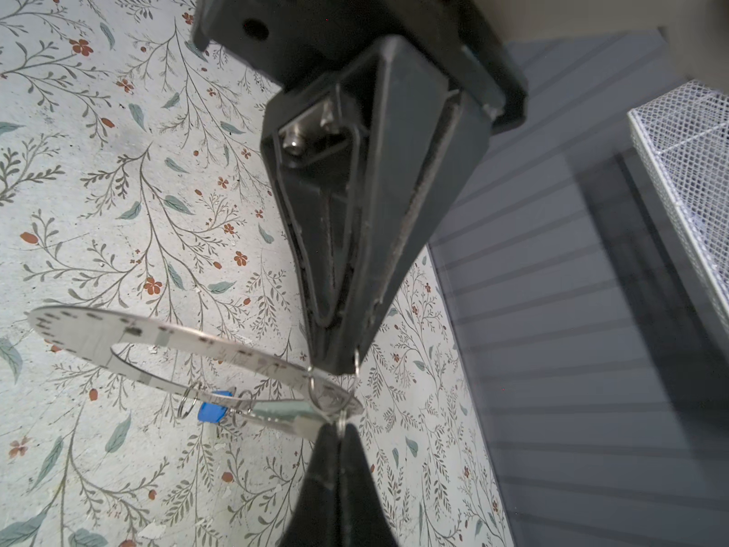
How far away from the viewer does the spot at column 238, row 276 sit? roughly 34.0 cm
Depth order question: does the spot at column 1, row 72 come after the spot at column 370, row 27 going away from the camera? yes
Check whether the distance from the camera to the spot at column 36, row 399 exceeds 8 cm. yes
